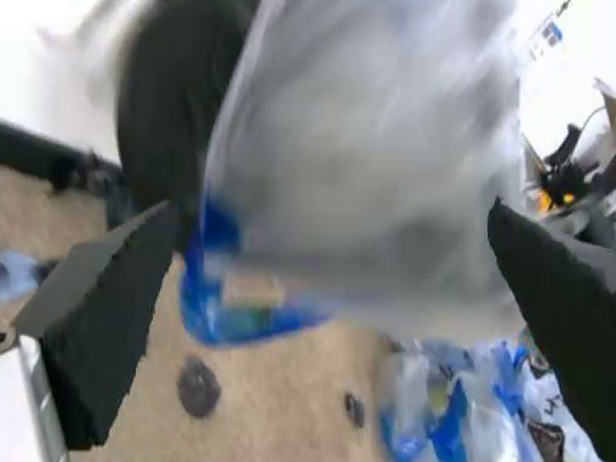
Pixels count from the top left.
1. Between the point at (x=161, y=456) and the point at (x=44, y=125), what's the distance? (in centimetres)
Looks like 32 cm.
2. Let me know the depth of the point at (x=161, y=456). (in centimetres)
45 cm from the camera.
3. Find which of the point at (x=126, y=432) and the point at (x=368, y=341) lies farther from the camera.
The point at (x=368, y=341) sits farther back.
